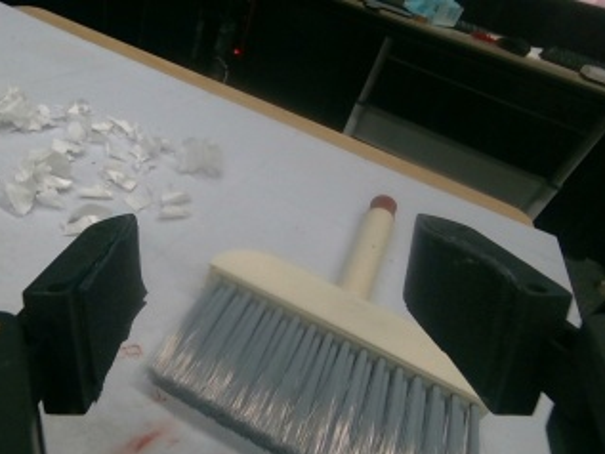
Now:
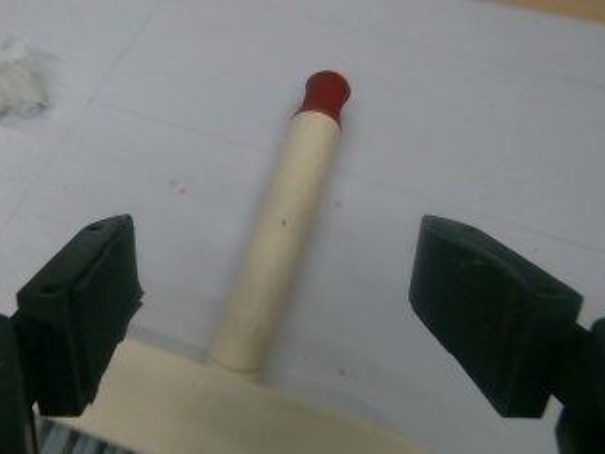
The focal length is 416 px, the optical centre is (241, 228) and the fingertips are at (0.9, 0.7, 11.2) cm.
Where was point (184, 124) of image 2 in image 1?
[300, 203]
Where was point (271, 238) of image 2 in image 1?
[364, 254]
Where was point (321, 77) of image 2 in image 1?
[382, 196]
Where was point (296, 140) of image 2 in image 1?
[373, 218]
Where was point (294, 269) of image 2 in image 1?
[376, 274]
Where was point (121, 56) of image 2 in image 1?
[261, 165]
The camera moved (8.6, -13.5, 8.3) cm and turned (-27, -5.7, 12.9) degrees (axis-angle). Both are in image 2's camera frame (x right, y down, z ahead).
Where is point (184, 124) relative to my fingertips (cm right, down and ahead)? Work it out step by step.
Same point in image 1: (300, 203)
Lens distortion: small
Corrected for the turn = (300, 203) rotated by (27, 5.7, -12.9) degrees = (323, -39)
Disparity in y = -39 - 124 = -163 px
Pixels from centre = -39 - 228 = -267 px
Depth = (focal length * move down - pixels from centre * move ahead) / disparity = (416 * (-13.5) - (-267) * 8.3) / (-163) = (-5616 - (-2216.1)) / (-163) = -3399.9 / (-163) = 20.9 cm
Right of the camera = (x - centre x) * depth / focal length = (184 - 241) * 20.9 / 416 = -2.9 cm
Down from the camera = (y - centre y) * depth / focal length = (124 - 228) * 20.9 / 416 = -5.2 cm
Offset = (right, down, depth) - fingertips = (-2.9, -5.2, 20.9) - (0.9, 0.7, 11.2) = (-3.8, -5.9, 9.7) cm
Would closing now pinch that exact spot? no
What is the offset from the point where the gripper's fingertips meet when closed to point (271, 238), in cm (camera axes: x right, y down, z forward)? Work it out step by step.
Same point in image 1: (364, 254)
Lens distortion: small
Corrected for the turn = (364, 254) rotated by (27, 5.7, -12.9) degrees = (406, 7)
Disparity in y = 7 - 238 = -231 px
Pixels from centre = 7 - 228 = -221 px
Depth = (focal length * move down - pixels from centre * move ahead) / disparity = (416 * (-13.5) - (-221) * 8.3) / (-231) = (-5616 - (-1834.3)) / (-231) = -3781.7 / (-231) = 16.4 cm
Right of the camera = (x - centre x) * depth / focal length = (271 - 241) * 16.4 / 416 = 1.2 cm
Down from the camera = (y - centre y) * depth / focal length = (238 - 228) * 16.4 / 416 = 0.4 cm
Offset = (right, down, depth) - fingertips = (1.2, 0.4, 16.4) - (0.9, 0.7, 11.2) = (0.3, -0.3, 5.2) cm
Would closing now pinch that exact spot? no
